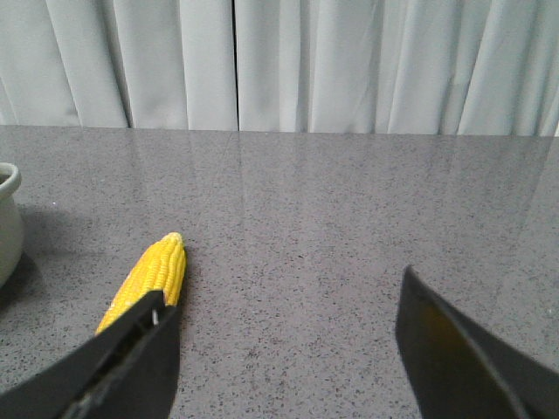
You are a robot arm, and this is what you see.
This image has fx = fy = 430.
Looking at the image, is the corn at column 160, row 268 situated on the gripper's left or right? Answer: Left.
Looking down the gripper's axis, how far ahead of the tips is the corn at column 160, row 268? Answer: Roughly 234 mm ahead of the tips.
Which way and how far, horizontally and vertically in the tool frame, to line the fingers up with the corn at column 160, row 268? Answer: Shift 107 mm left and 118 mm down.
